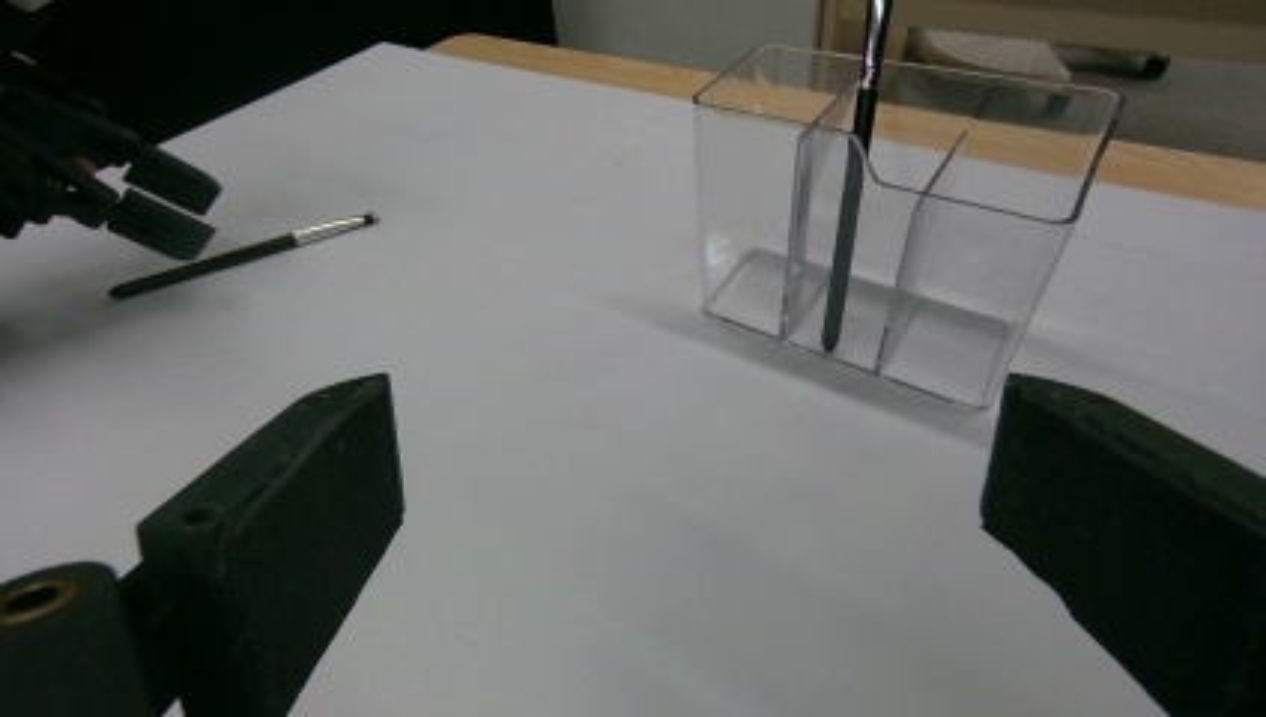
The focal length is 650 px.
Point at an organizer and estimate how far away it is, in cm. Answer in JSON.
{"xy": [942, 171], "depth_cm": 22.4}
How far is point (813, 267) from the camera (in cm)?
24.5
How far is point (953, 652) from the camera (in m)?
0.19
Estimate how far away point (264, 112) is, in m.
0.54
